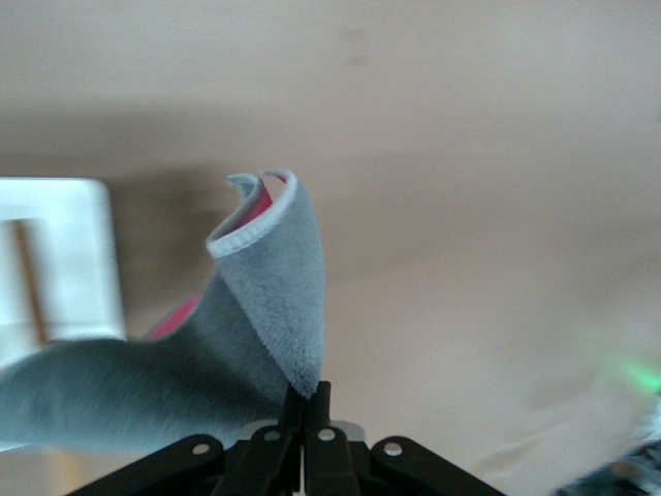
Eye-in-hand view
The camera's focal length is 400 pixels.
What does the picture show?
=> A black gripper is pinching a soft blue-grey cloth with a pink underside above a pale surface.
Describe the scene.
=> A black gripper holds a fuzzy blue-grey cloth with a pale edge and pink showing on its other side. Behind it is a plain, pale beige surface, with a white object and something brown and stick-like at the left. A green glow and a dark, patterned item are visible at the right edge.
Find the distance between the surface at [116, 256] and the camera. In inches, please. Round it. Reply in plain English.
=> The surface at [116, 256] sits about 13 in away.
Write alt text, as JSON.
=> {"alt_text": "Black gripper holding a fuzzy blue-grey cloth with pink on its reverse side"}
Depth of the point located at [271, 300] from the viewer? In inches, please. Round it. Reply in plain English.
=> I'd estimate 5 in.
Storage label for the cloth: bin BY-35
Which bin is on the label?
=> The label says bin BY-35.
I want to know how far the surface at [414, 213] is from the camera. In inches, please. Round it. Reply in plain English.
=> It's roughly 17 in from the lens.
